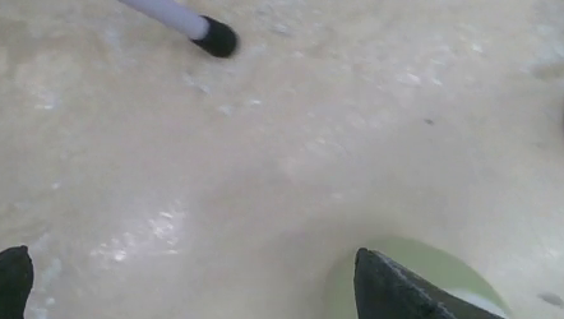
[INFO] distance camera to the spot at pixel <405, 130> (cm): 34
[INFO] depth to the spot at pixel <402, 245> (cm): 33
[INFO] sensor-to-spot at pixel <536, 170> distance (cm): 34
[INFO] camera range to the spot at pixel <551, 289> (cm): 34
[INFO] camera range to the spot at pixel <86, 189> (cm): 33
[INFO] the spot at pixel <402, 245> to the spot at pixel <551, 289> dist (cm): 9
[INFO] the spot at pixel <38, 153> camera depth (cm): 33
